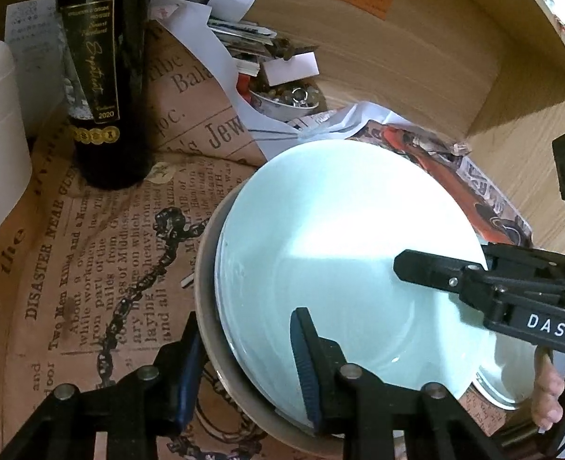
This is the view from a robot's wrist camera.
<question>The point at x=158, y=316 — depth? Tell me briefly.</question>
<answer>It's 143 mm away.</answer>
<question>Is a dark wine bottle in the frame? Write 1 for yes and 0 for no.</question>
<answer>1</answer>
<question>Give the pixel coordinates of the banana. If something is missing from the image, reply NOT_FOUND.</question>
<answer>NOT_FOUND</answer>
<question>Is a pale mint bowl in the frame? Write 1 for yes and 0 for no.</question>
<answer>1</answer>
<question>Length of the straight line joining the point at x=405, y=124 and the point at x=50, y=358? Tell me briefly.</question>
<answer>~594 mm</answer>
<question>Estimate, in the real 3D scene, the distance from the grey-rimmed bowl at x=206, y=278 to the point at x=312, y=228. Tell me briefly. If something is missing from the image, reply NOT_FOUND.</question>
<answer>Best guess: 74 mm.</answer>
